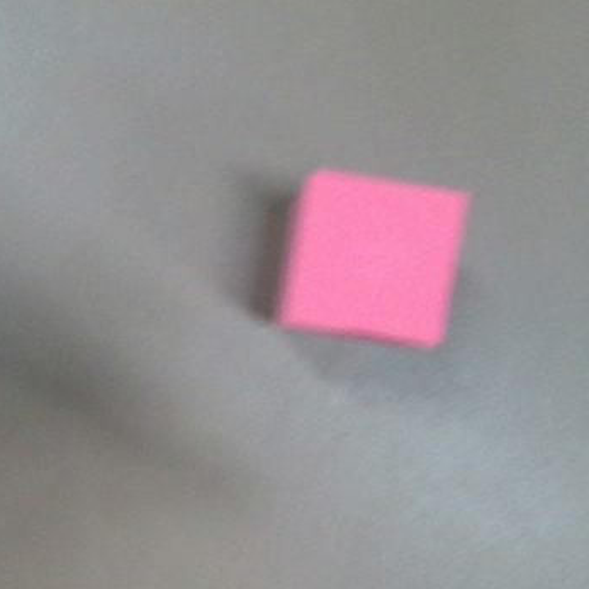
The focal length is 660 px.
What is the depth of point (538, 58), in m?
0.299
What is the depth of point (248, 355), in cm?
30.7
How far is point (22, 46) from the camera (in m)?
0.298
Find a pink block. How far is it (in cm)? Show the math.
Pixel: (375, 243)
Edge pixels: (291, 245), (455, 272)
Apparent size = sqrt((455 - 291)^2 + (272 - 245)^2) = 166 px
Actual size: about 6.2 cm
Depth = focal length * actual size / apparent size = 660 * 6.2 / 166 = 24.7 cm
